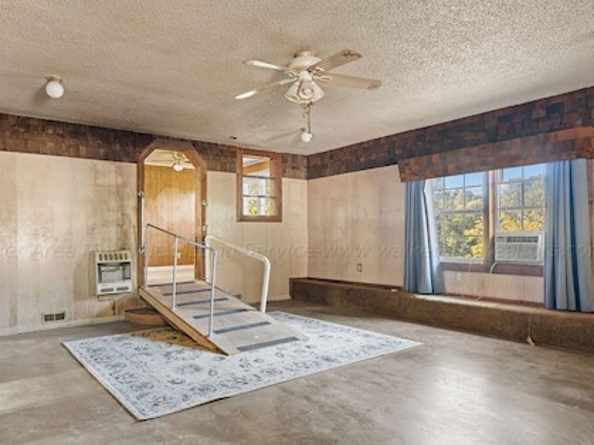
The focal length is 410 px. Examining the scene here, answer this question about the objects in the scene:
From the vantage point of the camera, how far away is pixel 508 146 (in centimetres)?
556

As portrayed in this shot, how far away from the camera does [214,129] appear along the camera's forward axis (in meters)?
6.17

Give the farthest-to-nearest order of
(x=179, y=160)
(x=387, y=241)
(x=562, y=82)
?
(x=179, y=160)
(x=387, y=241)
(x=562, y=82)

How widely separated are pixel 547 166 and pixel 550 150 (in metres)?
0.18

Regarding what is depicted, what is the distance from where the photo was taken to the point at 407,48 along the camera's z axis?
380 cm

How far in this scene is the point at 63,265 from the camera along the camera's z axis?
5276 millimetres

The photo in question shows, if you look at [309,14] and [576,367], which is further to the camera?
[576,367]

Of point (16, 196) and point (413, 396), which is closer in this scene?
point (413, 396)

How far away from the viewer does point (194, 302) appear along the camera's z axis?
212 inches

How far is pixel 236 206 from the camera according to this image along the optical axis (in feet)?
23.7

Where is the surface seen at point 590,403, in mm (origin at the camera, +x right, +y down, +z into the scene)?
(2124, 1342, 3242)

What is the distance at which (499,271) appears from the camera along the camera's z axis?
5.74 m

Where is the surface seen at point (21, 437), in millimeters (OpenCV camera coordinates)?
(-1718, 1343, 2277)

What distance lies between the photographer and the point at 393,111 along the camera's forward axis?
5661 mm

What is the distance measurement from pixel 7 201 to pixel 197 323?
9.78ft

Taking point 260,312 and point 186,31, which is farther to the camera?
point 260,312

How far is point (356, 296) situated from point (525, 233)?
2.57 meters

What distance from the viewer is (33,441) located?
2.24m

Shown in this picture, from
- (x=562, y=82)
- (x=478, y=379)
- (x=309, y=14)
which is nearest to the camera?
(x=309, y=14)

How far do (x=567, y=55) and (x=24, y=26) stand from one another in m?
4.60

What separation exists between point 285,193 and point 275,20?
5039mm

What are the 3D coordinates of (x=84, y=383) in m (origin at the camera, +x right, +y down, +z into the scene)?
(-1.82, 1.38, 3.21)

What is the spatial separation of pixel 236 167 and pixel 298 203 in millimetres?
1616
